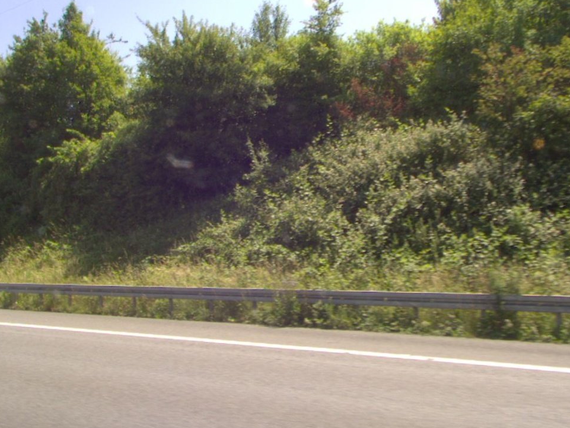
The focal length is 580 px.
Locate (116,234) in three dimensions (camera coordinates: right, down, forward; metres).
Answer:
(-7.04, 0.78, 23.77)

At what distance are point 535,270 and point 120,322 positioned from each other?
378 inches

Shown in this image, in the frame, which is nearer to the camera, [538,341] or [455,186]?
[538,341]

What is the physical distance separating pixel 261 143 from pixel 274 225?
249 inches

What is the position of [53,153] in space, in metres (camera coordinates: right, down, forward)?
(-11.25, -2.84, 27.60)

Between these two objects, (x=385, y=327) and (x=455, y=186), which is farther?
(x=455, y=186)

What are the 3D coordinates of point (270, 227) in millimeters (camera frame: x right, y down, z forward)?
(-509, 429, 19366)

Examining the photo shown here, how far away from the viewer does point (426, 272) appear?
14.6 m

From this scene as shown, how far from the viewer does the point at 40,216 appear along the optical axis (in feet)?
88.7

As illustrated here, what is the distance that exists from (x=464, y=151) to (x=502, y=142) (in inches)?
50.2

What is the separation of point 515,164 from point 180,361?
12841mm

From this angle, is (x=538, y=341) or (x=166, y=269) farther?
(x=166, y=269)

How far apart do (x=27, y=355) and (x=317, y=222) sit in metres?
10.5

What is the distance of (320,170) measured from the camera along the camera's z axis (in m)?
18.8

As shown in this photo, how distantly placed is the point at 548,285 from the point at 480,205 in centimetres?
470

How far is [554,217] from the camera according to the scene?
50.9 ft

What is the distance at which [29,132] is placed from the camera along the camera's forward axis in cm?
2927

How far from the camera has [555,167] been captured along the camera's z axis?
16.9 metres

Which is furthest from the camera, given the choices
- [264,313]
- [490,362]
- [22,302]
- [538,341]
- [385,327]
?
[22,302]

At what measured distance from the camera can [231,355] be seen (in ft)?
29.4

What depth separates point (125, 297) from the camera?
16.7 metres

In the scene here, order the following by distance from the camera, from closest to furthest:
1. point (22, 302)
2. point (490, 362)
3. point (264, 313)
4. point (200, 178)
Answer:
point (490, 362)
point (264, 313)
point (22, 302)
point (200, 178)

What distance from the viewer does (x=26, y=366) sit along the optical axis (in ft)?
25.9
